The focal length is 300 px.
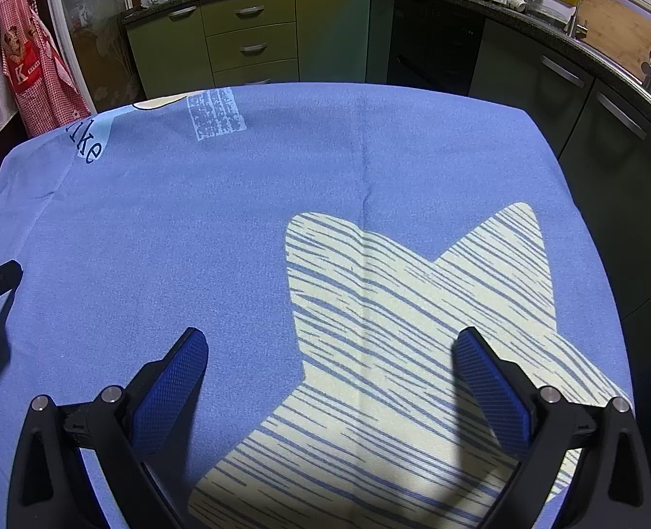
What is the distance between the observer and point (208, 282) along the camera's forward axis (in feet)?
0.437

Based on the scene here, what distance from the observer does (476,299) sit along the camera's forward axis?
126 millimetres

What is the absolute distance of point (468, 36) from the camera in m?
0.642

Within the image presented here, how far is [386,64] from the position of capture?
120.0 centimetres

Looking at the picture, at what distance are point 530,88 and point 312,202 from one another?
2.508ft

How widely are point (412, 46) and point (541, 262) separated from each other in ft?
4.059

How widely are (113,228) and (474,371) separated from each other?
207 millimetres

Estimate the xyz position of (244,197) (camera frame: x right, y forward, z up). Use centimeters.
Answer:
(-4.6, 16.1, 3.8)

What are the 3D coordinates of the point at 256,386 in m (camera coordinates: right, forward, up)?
(-0.027, 0.109, -0.049)

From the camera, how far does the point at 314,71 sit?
138.5 centimetres

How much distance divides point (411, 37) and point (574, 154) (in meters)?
0.851

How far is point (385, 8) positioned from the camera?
0.989m

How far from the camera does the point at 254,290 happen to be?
132 mm

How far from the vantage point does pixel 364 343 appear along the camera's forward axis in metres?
0.118

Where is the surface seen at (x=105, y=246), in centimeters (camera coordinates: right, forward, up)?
(-13.5, 14.6, 0.9)

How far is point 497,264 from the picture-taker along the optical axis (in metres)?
0.135

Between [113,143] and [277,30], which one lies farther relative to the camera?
[277,30]

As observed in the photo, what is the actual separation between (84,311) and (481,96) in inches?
40.03

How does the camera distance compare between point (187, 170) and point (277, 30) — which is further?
point (277, 30)

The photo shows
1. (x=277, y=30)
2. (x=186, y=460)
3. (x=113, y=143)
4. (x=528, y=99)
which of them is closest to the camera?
(x=186, y=460)

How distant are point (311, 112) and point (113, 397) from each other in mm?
199

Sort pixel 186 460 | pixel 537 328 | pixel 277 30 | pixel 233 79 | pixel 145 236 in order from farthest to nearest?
pixel 233 79 → pixel 277 30 → pixel 145 236 → pixel 537 328 → pixel 186 460

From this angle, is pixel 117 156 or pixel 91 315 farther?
pixel 117 156
